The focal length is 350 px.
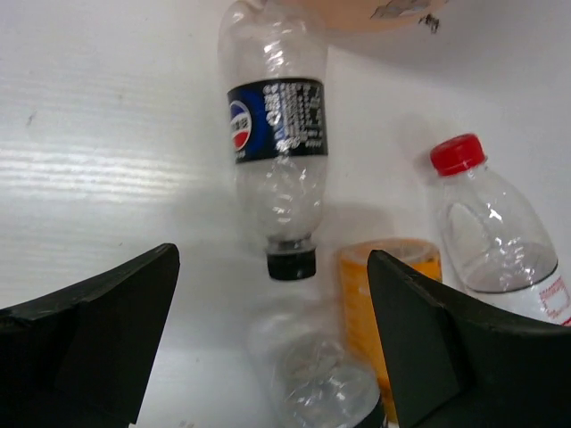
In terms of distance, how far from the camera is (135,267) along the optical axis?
4.52 inches

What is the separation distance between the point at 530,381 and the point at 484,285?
8.36 inches

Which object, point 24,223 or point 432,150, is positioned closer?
point 24,223

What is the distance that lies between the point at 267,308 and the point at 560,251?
0.879 ft

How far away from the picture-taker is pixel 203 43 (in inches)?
8.74

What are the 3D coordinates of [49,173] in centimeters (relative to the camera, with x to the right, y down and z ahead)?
(-13.7, -2.5, 20.1)

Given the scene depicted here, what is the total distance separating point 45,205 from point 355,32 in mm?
232

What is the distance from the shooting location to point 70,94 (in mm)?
203

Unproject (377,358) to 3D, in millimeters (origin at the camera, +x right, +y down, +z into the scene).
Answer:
(55, 83, 207)

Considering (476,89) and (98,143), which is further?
(476,89)

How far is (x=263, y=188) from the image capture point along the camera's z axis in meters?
0.194

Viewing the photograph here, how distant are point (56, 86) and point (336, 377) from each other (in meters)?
0.231

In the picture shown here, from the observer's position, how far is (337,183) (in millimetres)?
249

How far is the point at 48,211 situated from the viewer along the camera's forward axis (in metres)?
0.202

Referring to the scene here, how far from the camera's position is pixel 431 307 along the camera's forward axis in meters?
0.085

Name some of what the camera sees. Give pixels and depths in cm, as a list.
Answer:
- red-capped bottle (495, 232): 22.9 cm
- black-label Pepsi bottle (277, 134): 18.4 cm
- orange bottle (358, 308): 21.1 cm

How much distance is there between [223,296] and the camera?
0.230 metres

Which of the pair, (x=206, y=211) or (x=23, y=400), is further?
(x=206, y=211)
